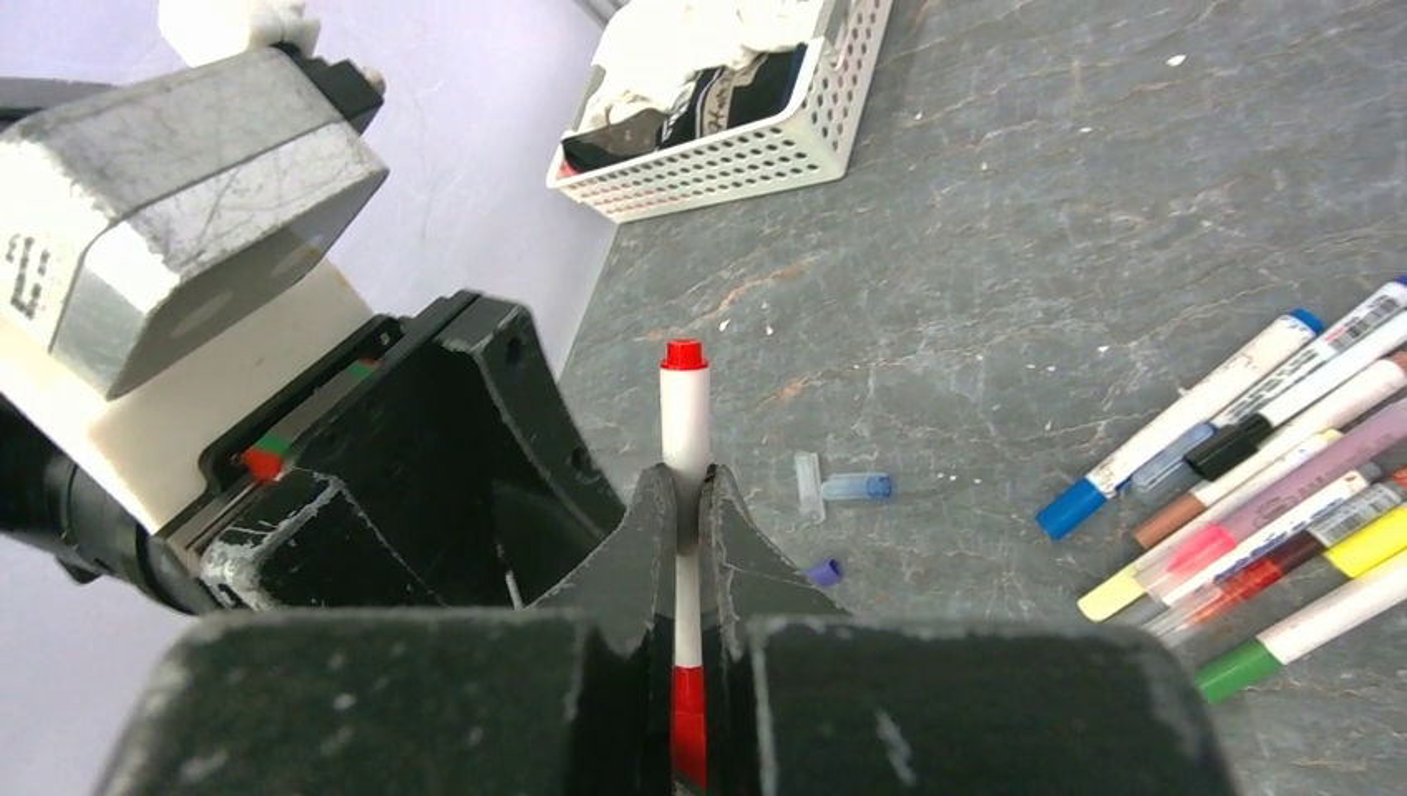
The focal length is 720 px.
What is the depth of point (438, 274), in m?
0.671
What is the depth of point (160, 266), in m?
0.090
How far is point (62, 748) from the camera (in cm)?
50.5
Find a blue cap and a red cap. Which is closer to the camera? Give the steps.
Blue cap: pixel (1082, 498), depth ≈ 33.4 cm
Red cap: pixel (681, 349), depth ≈ 14.0 cm
Depths: 14.0 < 33.4
Closer: red cap
